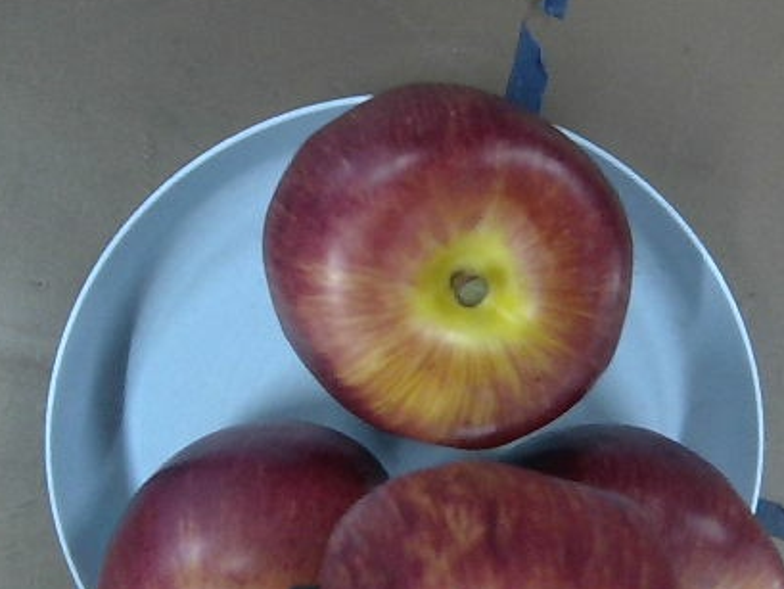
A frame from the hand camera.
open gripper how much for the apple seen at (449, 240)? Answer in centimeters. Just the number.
7
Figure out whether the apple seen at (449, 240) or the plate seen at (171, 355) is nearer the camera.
apple
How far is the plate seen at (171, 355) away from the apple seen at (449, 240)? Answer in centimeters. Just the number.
10
